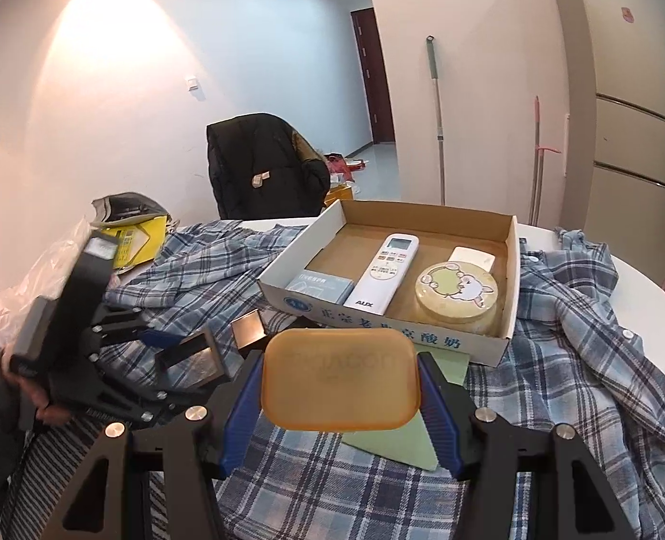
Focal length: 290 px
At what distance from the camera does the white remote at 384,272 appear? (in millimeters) roughly 302 millimeters
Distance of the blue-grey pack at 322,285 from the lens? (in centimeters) roughly 30.0 centimeters
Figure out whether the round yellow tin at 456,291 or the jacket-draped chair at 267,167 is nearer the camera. the round yellow tin
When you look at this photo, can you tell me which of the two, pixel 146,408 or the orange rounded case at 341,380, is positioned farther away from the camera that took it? pixel 146,408
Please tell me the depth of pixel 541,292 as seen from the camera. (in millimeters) roughly 224 millimeters
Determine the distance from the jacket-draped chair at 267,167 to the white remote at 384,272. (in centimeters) roughly 128.4 centimeters
